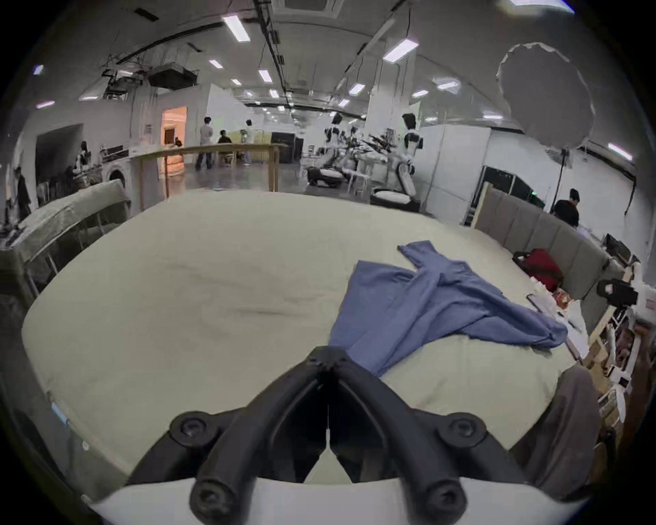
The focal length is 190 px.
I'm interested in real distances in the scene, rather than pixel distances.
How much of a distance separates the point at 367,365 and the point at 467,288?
35.1 centimetres

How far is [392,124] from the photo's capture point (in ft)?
15.240

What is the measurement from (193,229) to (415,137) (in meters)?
2.606

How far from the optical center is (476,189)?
215.3cm

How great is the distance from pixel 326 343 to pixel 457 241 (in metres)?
0.866

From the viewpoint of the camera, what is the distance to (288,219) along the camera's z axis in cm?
64.7

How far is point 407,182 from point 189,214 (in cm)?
263.7

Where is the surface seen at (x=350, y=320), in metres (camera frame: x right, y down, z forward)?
(0.035, 0.088, 0.290)

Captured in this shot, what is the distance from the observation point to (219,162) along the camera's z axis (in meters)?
5.227

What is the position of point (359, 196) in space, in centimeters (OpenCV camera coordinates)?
(57.7, -123.0, 343.3)

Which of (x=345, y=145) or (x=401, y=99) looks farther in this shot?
(x=401, y=99)

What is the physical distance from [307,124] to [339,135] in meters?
4.651

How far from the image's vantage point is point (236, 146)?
140.2cm

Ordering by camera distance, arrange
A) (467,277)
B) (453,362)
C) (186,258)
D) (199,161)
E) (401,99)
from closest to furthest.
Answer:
(453,362) → (186,258) → (467,277) → (401,99) → (199,161)

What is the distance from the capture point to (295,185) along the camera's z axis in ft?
12.114

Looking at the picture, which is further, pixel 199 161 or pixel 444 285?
pixel 199 161

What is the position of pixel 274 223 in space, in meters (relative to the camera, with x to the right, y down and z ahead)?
(-0.172, -0.127, 0.604)

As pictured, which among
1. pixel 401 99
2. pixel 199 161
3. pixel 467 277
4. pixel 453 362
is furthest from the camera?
pixel 199 161

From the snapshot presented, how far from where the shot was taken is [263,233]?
530 millimetres

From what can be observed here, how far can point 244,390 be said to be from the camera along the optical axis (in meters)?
0.177

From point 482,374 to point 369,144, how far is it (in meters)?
2.995

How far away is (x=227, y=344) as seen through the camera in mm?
225

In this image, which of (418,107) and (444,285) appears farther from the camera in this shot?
(418,107)
